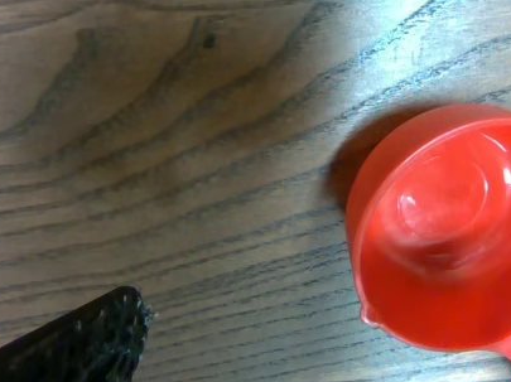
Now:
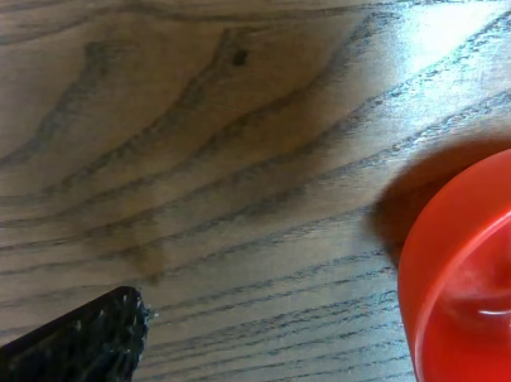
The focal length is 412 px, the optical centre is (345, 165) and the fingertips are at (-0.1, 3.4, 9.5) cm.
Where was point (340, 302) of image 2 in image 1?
[302, 252]
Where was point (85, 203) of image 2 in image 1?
[78, 170]
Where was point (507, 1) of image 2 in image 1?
out of view
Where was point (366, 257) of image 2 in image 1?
[323, 212]
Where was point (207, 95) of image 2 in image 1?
[182, 73]
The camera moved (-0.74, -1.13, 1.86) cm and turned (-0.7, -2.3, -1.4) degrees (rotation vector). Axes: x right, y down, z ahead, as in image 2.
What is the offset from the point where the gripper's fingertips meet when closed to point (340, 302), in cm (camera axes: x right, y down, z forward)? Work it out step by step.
In image 1: (302, 252)
Lens distortion: small
With the camera's turn undone = (302, 252) rotated by (0.7, 2.3, 1.4) degrees = (317, 246)
Shift in y = 246 - 302 = -56 px
Pixels from centre = 246 - 165 = 81 px
Depth = (focal length * move down - pixels from centre * move ahead) / shift = (412 * (-1.13) - 81 * 1.86) / (-56) = (-465.56 - 150.66) / (-56) = -616.22 / (-56) = 11.0 cm
Right of the camera = (x - centre x) * depth / focal length = (340 - 345) * 11.0 / 412 = -0.1 cm
Down from the camera = (y - centre y) * depth / focal length = (302 - 165) * 11.0 / 412 = 3.7 cm
Offset = (right, down, depth) - fingertips = (-0.1, 3.7, 11.0) - (-0.1, 3.4, 9.5) = (0.0, 0.3, 1.5) cm
Is that point where the fingertips would close? maybe
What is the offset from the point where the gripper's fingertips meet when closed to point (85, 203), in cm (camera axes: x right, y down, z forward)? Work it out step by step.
In image 1: (78, 170)
Lens distortion: small
With the camera's turn undone = (78, 170) rotated by (0.7, 2.3, 1.4) degrees = (101, 159)
Shift in y = 159 - 203 = -44 px
Pixels from centre = 159 - 165 = -6 px
Depth = (focal length * move down - pixels from centre * move ahead) / shift = (412 * (-1.13) - (-6) * 1.86) / (-44) = (-465.56 - (-11.16)) / (-44) = -454.4 / (-44) = 10.3 cm
Right of the camera = (x - centre x) * depth / focal length = (85 - 345) * 10.3 / 412 = -6.5 cm
Down from the camera = (y - centre y) * depth / focal length = (203 - 165) * 10.3 / 412 = 1.0 cm
Offset = (right, down, depth) - fingertips = (-6.5, 1.0, 10.3) - (-0.1, 3.4, 9.5) = (-6.4, -2.4, 0.8) cm
Is that point where the fingertips would close? no
